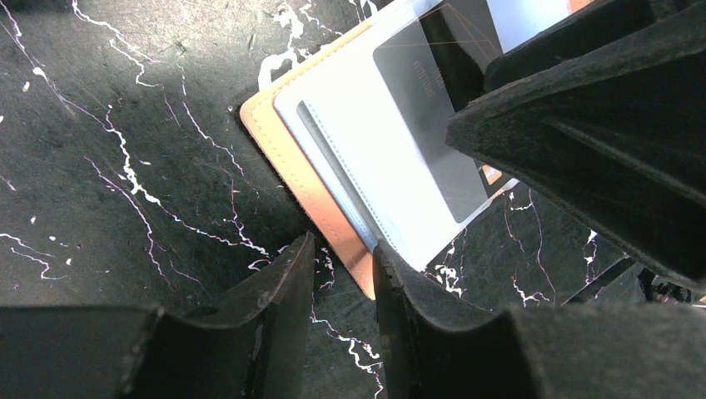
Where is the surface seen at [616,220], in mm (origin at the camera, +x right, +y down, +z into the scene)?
(75, 5, 99)

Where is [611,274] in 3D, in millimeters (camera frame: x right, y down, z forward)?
(190, 51, 255)

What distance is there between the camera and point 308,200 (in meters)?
0.140

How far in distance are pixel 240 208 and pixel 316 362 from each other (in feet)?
0.284

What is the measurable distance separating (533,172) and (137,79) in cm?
12.7

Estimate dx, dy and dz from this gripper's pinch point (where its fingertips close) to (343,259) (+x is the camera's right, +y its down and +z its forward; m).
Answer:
(0.001, 0.007, 0.005)

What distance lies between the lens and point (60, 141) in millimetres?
108

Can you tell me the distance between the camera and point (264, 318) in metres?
0.071

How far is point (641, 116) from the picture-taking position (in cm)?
8.3

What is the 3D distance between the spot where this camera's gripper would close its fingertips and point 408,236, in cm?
3.0

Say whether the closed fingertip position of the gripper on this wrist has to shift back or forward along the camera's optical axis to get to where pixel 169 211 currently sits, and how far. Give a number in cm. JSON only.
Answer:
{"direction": "back", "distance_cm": 2.4}

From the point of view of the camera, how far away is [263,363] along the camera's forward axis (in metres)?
0.066

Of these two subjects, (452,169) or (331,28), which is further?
(452,169)

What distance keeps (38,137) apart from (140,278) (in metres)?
0.055

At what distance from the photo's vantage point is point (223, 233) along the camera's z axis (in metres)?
0.136

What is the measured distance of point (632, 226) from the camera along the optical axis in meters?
0.098

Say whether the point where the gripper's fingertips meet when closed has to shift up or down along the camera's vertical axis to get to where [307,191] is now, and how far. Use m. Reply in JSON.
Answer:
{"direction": "up", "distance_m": 0.022}

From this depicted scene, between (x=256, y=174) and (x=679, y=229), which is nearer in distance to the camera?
(x=679, y=229)

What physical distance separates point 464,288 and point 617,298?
160 mm

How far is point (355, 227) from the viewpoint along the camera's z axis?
0.489ft

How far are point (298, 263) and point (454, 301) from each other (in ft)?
0.168

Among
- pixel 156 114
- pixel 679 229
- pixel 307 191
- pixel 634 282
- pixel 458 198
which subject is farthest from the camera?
pixel 634 282

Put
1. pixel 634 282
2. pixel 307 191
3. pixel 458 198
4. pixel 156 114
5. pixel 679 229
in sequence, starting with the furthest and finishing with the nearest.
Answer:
pixel 634 282
pixel 458 198
pixel 307 191
pixel 156 114
pixel 679 229

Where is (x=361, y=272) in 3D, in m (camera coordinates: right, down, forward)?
(0.007, 0.031, 0.161)

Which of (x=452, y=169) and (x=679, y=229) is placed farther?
(x=452, y=169)

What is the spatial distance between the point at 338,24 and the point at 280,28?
0.070 ft

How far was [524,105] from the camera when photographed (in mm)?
99
